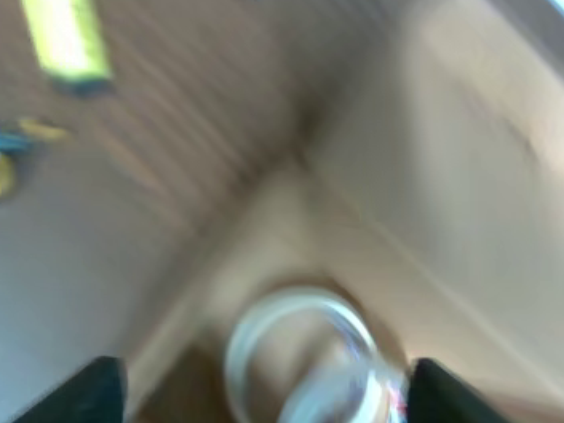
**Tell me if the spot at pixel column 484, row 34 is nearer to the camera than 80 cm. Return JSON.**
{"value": true}

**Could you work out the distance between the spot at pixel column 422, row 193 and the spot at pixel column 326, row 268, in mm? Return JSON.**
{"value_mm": 91}

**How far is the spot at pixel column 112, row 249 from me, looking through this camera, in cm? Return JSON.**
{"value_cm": 29.1}

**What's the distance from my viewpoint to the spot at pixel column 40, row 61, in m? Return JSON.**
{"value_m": 0.290}

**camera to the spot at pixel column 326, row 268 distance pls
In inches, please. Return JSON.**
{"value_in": 13.2}

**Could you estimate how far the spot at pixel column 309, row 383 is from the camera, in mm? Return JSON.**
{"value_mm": 320}

